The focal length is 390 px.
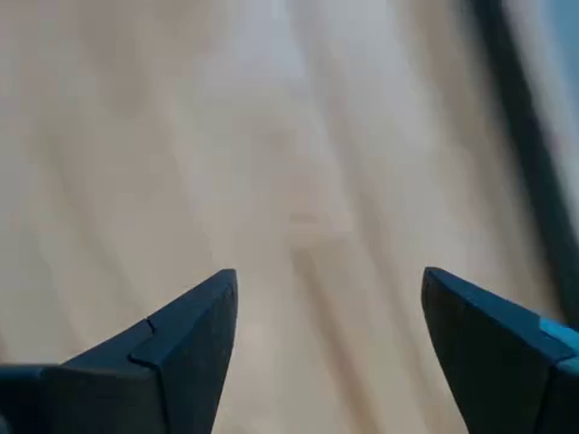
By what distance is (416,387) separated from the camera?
0.239 m

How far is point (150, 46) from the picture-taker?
0.228m

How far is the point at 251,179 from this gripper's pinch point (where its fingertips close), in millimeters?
135

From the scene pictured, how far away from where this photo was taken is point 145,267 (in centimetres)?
23.2

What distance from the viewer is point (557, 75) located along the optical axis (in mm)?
234

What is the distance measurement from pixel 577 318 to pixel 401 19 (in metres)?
0.208

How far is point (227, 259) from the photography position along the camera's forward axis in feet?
0.767

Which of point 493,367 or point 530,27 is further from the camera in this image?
point 530,27

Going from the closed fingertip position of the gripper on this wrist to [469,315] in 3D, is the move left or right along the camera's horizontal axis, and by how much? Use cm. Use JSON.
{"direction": "right", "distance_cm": 2.5}

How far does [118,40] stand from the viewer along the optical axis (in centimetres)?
22.7

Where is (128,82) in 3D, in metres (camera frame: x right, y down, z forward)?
(-0.093, -0.078, 0.228)

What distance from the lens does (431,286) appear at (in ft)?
0.324

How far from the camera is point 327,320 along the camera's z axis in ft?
0.776

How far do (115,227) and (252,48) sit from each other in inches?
5.19

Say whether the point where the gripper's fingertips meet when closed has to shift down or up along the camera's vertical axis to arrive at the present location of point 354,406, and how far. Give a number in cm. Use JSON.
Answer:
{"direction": "down", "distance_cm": 9.8}

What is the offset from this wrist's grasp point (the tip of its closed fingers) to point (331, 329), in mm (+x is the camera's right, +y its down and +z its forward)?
(12, 49, 128)

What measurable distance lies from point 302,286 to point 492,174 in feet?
0.442

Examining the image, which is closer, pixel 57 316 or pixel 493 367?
pixel 493 367

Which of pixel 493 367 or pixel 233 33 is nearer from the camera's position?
pixel 493 367

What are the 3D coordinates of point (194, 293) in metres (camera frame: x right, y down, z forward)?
(-0.022, 0.017, 0.090)

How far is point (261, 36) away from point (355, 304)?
16.8 centimetres

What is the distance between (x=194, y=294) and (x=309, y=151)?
158 millimetres

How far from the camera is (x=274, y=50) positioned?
23.0 cm

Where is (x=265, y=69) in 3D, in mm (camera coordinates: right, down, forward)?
(-14, -87, 230)
